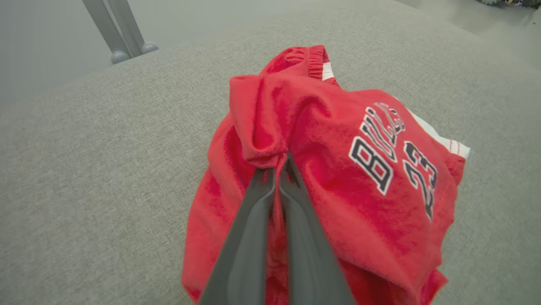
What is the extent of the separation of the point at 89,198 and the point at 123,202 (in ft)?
0.09

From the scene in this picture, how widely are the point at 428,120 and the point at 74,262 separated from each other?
30.4cm

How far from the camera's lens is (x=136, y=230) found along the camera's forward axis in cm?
12.8

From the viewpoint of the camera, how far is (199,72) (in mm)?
231

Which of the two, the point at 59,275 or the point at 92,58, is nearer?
the point at 59,275

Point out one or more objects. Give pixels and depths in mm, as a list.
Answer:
- garment [338,169]: 88 mm

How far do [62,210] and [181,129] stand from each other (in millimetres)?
98

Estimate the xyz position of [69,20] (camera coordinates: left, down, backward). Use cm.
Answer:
(40.8, -24.7, -39.0)

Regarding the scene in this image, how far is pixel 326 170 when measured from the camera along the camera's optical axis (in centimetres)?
9.0

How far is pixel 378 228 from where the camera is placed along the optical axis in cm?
8.8

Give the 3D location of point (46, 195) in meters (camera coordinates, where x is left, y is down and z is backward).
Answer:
(0.161, 0.038, -0.138)

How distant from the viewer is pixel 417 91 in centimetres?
23.1

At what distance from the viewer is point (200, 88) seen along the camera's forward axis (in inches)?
8.37

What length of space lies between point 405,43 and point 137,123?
0.36m

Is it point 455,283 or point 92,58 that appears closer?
point 455,283

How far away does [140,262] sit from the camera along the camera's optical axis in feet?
0.39

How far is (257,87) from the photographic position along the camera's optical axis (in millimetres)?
93

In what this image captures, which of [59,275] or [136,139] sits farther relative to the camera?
[136,139]
